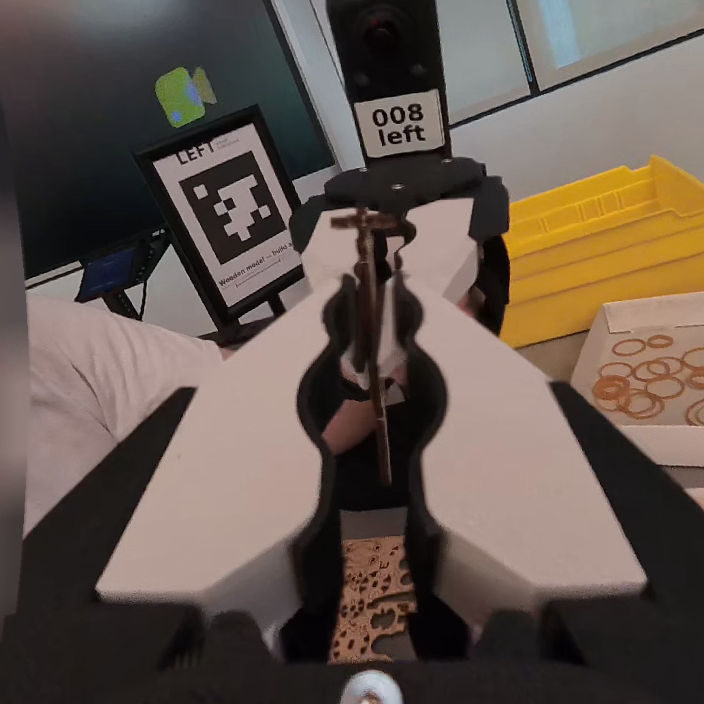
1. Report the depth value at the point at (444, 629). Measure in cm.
~32.5 cm
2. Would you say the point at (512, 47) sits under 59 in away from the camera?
no
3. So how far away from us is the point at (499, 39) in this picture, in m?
~2.541 m
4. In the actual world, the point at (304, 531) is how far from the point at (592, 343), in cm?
~45.9 cm
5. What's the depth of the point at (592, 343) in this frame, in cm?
~47.4 cm
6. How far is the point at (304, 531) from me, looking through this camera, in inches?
~2.8 in
